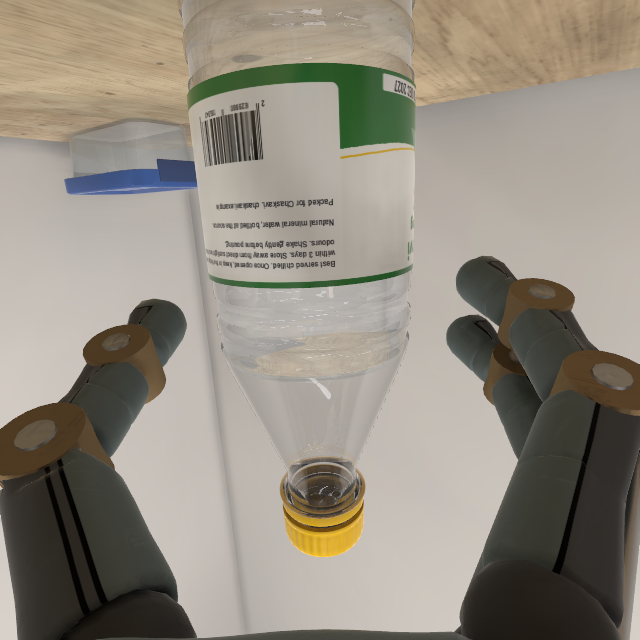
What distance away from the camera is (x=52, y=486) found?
6.4cm

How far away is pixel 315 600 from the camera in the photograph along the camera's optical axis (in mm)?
818

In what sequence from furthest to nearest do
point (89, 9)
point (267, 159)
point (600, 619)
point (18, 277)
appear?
point (18, 277) > point (89, 9) > point (267, 159) > point (600, 619)

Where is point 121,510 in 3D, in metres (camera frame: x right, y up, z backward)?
(-0.032, -0.030, -0.064)

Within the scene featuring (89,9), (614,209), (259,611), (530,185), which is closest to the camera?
(89,9)

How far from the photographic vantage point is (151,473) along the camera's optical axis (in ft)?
2.36

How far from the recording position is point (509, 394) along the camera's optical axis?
9.5 centimetres

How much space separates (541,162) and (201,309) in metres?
0.60

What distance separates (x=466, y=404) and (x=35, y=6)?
1.763 feet

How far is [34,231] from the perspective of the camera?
52.6 centimetres

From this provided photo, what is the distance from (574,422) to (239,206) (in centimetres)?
8.2

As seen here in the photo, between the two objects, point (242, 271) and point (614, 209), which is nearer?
point (242, 271)

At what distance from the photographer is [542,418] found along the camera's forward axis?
66mm

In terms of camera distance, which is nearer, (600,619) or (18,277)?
(600,619)

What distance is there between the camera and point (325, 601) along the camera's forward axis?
80.1cm

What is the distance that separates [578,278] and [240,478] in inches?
28.51

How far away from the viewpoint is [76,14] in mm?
192

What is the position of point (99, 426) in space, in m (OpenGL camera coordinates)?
(-0.044, -0.021, -0.081)

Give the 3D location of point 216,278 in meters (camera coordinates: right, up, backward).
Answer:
(-0.029, 0.012, -0.113)

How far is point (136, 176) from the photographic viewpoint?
1.319ft

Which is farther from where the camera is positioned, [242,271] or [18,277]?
[18,277]

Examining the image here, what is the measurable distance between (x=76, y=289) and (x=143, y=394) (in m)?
0.58

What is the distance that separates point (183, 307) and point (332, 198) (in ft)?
2.26
